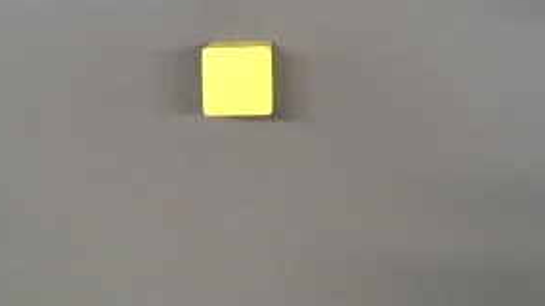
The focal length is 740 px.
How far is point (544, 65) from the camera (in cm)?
56.4
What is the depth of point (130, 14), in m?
0.582
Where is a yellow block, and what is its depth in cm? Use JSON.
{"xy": [238, 67], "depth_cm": 53.1}
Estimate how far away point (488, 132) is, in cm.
57.4
